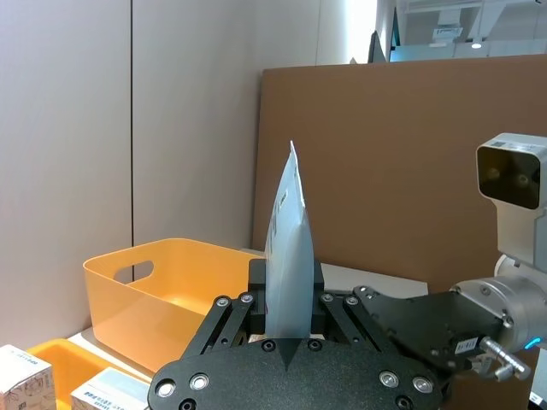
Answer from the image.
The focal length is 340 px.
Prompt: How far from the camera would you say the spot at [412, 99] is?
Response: It's 749 mm away.

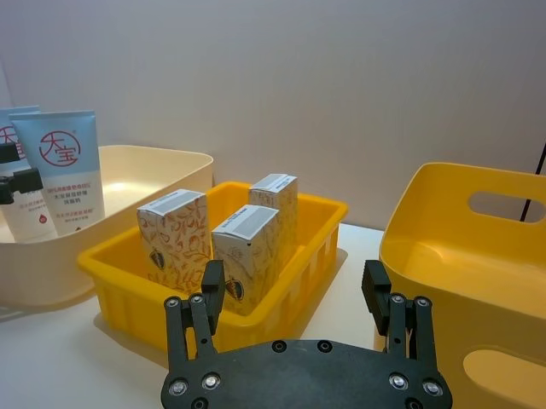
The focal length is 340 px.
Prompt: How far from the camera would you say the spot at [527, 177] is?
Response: It's 382 mm away.

